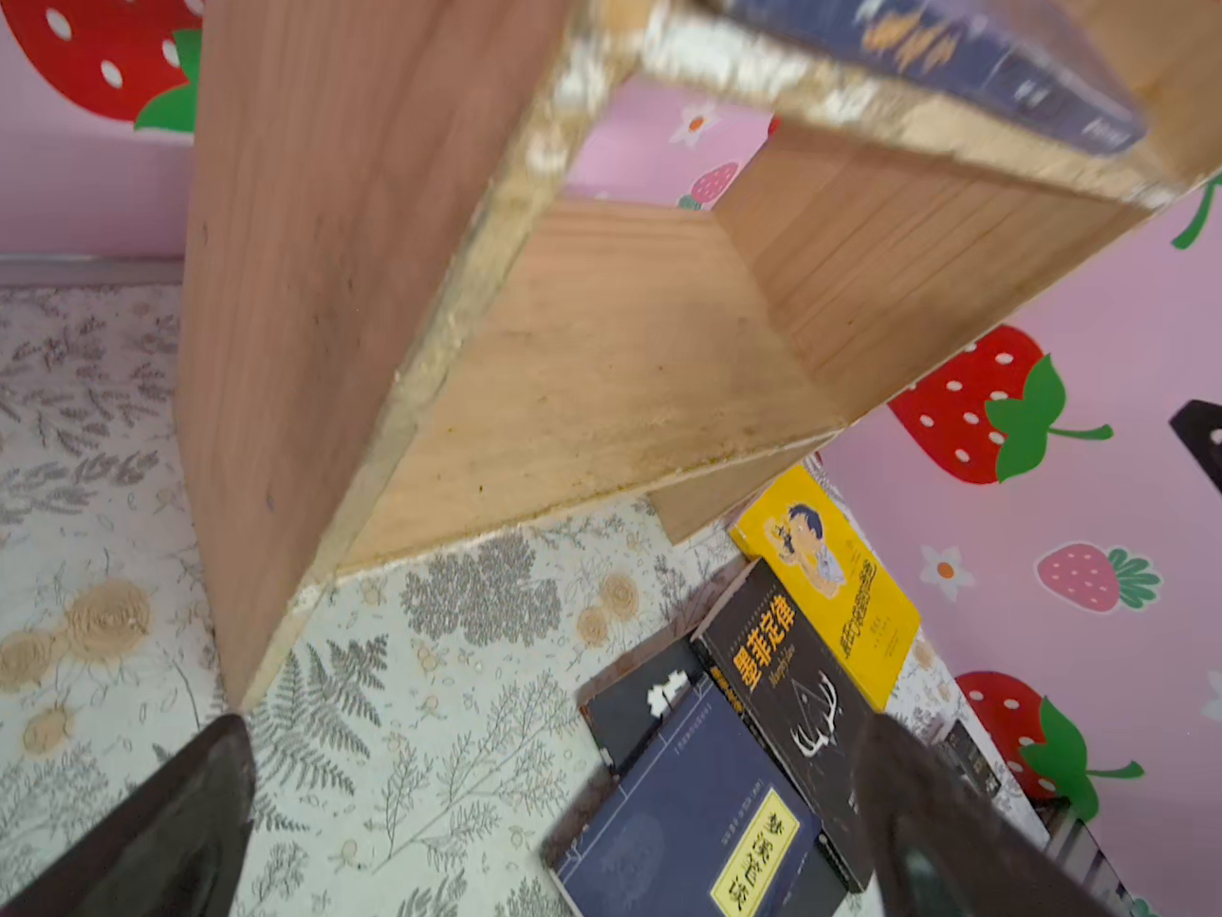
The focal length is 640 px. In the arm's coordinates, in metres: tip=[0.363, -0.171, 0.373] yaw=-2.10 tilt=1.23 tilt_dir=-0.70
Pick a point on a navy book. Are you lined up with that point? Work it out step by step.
Navy book: pixel (690, 851)
Going straight down, the gripper lands at: (269, 912)
Error right in the image: about 0.267 m
Error up in the image: about 0.036 m
Image right, in the arm's axes = (cos(yaw), sin(yaw)) = (cos(-2.10), sin(-2.10)) = (-0.505, -0.863)
Image up, in the arm's axes = (-sin(yaw), cos(yaw)) = (0.863, -0.505)
Move = error right * image right + error up * image up = 0.267 * (-0.505, -0.863) + 0.036 * (0.863, -0.505) = (-0.104, -0.249) m
Target = tip + move = (0.363, -0.171) + (-0.104, -0.249) = (0.259, -0.420) m
Length of the move = sqrt((-0.104)^2 + (-0.249)^2) = 0.270 m
Lined up (within 0.02 m)? 0.270 >= 0.02, so no
